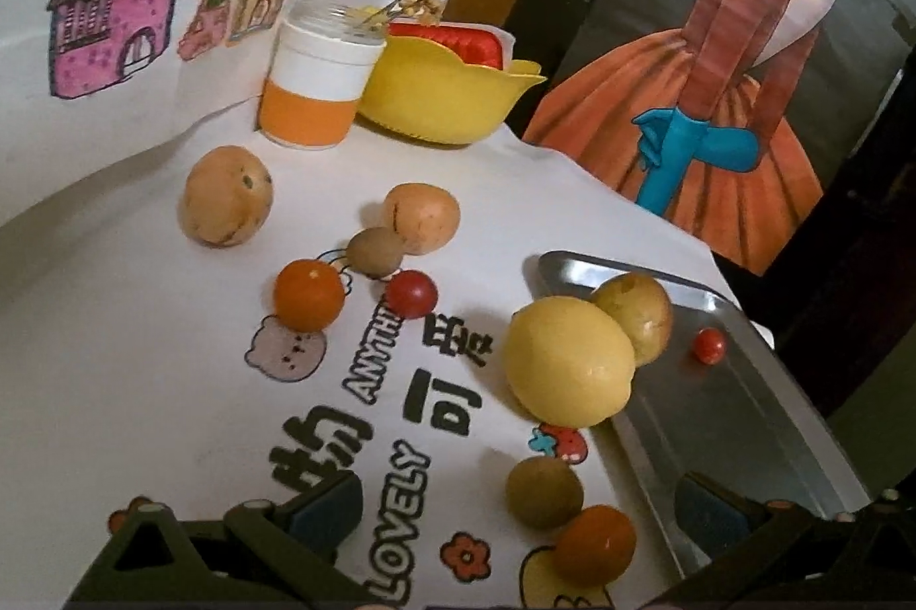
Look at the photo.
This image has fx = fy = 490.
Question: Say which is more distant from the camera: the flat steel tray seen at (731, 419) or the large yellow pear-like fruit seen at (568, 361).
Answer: The flat steel tray.

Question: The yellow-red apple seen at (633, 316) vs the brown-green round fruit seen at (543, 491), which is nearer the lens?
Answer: The brown-green round fruit.

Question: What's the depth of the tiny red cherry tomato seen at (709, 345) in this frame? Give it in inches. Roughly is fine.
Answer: 13 inches.

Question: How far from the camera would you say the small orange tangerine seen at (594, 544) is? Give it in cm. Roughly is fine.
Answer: 16 centimeters.

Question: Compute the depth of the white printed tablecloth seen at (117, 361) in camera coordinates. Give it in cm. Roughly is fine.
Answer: 14 centimeters.

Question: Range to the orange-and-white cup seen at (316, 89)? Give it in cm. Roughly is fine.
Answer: 29 centimeters.

